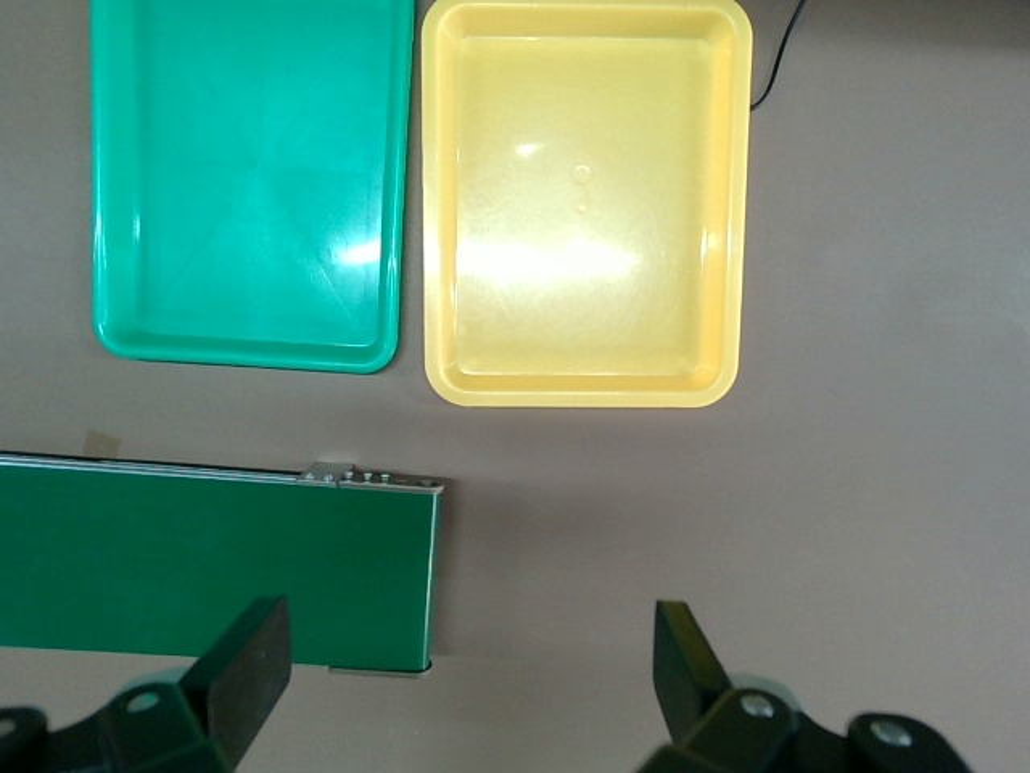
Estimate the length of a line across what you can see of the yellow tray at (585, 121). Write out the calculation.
Physical size ≈ 26.2 cm
Opposite edges: (425, 203), (744, 203)
Size in the image = 744 - 425 = 319 px
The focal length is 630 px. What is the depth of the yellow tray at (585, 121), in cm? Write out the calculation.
Distance from the camera = focal length * physical size / size in the image = 630 * 26.2 / 319 = 51.7 cm
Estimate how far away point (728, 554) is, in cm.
57.3
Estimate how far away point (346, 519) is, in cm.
49.0
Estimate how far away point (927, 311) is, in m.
0.554
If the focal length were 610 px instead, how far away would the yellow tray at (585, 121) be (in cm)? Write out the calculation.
Distance from the camera = focal length * physical size / size in the image = 610 * 26.2 / 319 = 50.1 cm
